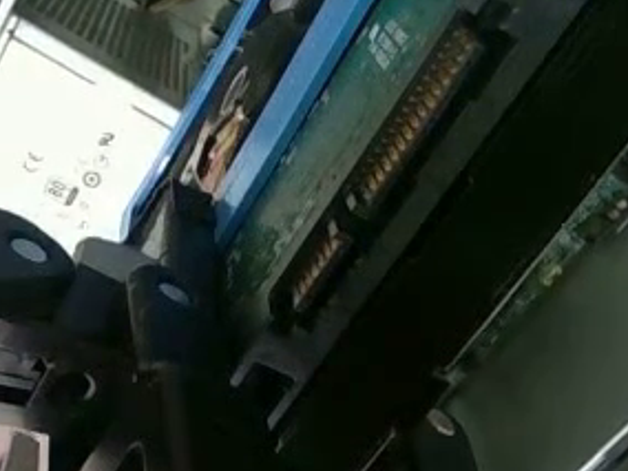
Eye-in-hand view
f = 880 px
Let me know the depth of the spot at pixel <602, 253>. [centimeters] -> Maybe 52.2 centimeters.
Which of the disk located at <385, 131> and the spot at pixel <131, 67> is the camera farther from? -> The spot at pixel <131, 67> is the more distant one.
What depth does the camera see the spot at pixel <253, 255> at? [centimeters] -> 13.4 centimeters from the camera.
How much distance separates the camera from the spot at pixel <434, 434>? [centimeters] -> Depth: 12.2 centimeters.
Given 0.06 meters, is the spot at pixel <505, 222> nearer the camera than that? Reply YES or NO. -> NO
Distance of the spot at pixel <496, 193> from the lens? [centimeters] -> Around 11.0 centimeters.
